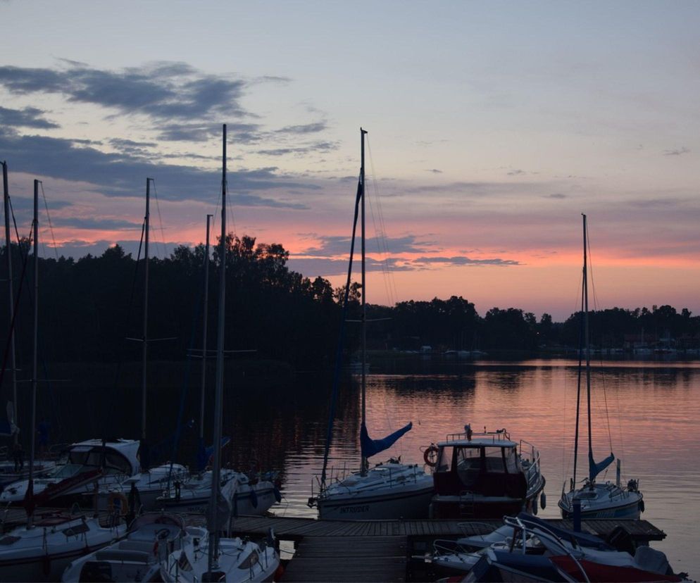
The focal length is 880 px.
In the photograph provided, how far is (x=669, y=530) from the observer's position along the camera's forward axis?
100 ft

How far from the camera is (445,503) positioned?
26.9 metres

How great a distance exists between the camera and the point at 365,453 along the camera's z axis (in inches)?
1187

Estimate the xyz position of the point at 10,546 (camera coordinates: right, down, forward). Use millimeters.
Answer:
(-7662, 5740, 19938)

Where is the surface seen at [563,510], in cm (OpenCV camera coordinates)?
(735, 757, 3052)

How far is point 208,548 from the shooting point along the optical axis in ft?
61.4

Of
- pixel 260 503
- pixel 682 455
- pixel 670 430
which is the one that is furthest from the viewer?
pixel 670 430

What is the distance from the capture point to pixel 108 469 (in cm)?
3189

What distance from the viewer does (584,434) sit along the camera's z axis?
189ft

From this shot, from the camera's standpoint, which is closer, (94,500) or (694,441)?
(94,500)

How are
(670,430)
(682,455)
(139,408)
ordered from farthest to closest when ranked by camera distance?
(139,408), (670,430), (682,455)

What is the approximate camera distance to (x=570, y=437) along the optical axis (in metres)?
55.9

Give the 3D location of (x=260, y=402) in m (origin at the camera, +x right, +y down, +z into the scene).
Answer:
(-8.04, 9.93, 79.19)

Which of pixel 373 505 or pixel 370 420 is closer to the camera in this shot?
pixel 373 505

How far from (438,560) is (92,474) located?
31.9 ft

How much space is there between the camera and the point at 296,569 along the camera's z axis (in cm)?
2150

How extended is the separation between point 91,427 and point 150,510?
30079mm

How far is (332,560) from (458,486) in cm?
659

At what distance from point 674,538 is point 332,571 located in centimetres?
1387

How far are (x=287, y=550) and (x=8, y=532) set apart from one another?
9.06m

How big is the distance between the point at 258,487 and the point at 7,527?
32.9 ft

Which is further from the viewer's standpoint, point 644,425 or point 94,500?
point 644,425

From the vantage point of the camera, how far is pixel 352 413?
71938mm
